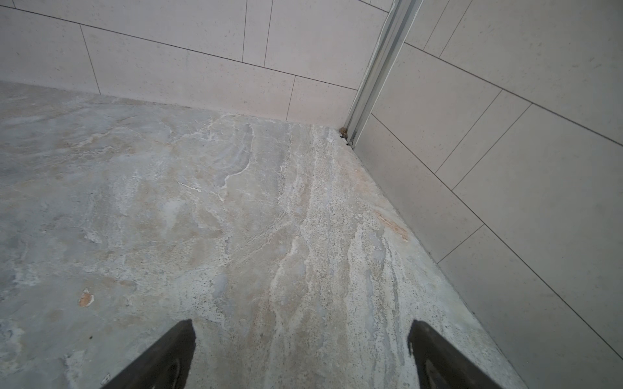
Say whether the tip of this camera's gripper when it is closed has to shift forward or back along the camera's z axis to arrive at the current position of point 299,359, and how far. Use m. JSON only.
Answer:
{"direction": "forward", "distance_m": 0.066}

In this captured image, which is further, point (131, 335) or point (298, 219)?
point (298, 219)

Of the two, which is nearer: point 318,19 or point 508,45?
point 508,45

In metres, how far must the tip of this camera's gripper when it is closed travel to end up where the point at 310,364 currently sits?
0.089

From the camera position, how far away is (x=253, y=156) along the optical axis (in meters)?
0.320

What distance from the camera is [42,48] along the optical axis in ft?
0.989

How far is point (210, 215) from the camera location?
22.8 cm

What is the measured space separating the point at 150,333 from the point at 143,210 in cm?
11.1

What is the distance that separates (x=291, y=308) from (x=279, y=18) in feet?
1.302

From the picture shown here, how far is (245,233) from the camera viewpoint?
223 mm

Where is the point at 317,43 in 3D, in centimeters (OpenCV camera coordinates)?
(2.5, -26.4, 38.5)

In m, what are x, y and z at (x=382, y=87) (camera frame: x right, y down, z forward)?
(0.156, -0.216, 0.431)

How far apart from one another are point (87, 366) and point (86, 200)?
0.140 metres

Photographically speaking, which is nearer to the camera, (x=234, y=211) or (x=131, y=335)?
(x=131, y=335)

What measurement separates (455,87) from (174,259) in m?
0.399

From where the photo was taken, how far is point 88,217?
192 mm

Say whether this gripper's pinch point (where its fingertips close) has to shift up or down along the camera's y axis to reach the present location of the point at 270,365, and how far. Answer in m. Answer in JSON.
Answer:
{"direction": "down", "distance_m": 0.056}

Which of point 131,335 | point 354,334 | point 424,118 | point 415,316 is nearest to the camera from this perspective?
point 131,335

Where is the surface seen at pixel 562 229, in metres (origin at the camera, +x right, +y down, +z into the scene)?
(0.255, 0.023, 0.215)

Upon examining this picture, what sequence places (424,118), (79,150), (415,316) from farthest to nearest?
1. (424,118)
2. (79,150)
3. (415,316)

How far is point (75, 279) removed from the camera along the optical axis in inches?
6.21

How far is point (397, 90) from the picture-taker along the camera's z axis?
399 millimetres

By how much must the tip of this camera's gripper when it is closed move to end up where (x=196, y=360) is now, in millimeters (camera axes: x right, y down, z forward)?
(-69, 46, 50)

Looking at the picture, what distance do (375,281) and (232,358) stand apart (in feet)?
0.482

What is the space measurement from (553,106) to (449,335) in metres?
0.239

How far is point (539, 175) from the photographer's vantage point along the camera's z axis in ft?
0.754

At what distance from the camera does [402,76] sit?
38.9 cm
